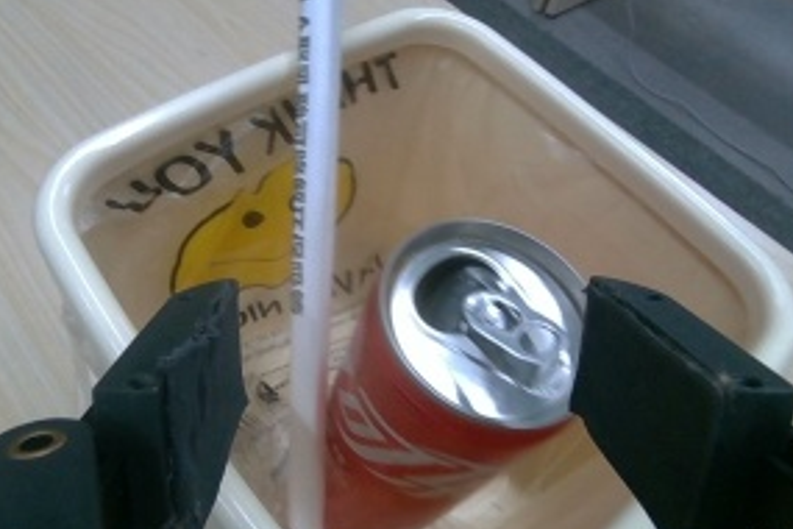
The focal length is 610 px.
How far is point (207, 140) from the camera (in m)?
0.179
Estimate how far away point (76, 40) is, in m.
0.396
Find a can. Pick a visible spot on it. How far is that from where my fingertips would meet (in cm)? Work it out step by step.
Where the fingertips would meet: at (403, 311), depth ≈ 11.2 cm
Can: at (452, 385), depth ≈ 12.9 cm
Forward = object depth - fingertip depth = 12.9 - 11.2 = 1.7 cm
Right of the fingertips ≈ 1.2 cm
Down from the fingertips ≈ 1.7 cm
Distance = √(forward² + right² + down²) = √(1.7² + 1.2² + 1.7²) = 2.7 cm
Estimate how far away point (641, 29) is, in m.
1.701
